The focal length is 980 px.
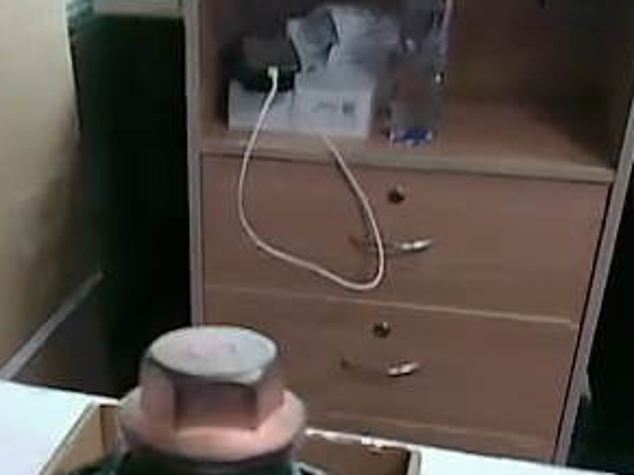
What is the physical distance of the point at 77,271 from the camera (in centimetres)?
153.1

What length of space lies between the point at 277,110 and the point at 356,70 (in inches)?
4.11

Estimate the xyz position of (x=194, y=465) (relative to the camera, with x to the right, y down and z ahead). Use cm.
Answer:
(-1.4, 2.7, 11.4)

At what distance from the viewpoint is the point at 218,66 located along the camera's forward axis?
1.221 meters

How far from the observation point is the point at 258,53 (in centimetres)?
120.8

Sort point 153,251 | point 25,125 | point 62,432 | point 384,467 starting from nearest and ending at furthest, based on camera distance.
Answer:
point 384,467, point 62,432, point 25,125, point 153,251

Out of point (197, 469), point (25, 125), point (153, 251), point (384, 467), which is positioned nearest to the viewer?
point (197, 469)

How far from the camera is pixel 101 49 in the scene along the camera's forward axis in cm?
160.7

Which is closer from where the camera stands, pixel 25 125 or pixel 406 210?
pixel 406 210

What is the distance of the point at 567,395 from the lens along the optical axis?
4.086 ft

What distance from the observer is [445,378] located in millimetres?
1272

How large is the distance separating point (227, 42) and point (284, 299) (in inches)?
12.88

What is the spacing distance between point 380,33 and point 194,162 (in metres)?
0.270

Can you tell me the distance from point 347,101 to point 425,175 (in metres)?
0.133

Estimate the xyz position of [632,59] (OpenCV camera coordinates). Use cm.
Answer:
(33.4, -18.6, 110.2)

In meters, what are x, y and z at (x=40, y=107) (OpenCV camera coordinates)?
(-0.396, -0.186, 1.409)

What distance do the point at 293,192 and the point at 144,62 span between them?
629mm

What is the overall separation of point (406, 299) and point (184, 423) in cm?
112.9

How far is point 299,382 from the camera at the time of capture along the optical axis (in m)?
1.317

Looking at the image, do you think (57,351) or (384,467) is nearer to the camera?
(384,467)

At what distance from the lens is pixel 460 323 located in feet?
4.052

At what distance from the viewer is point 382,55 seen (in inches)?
48.11

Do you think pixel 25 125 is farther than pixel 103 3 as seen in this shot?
No
